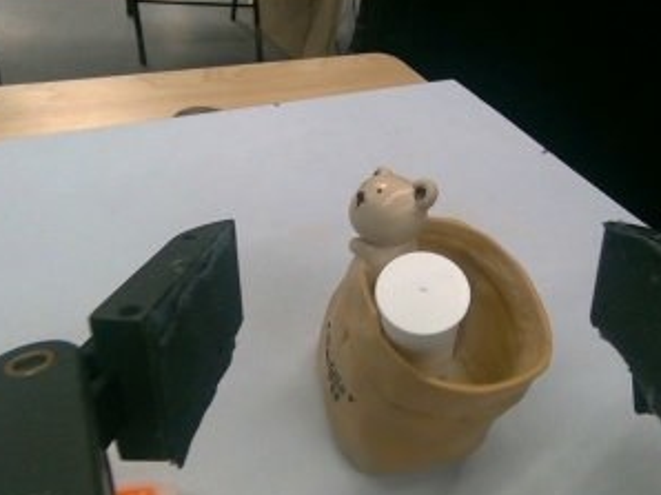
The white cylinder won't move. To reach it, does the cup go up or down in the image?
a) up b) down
a) up
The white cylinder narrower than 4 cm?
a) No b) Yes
b) Yes
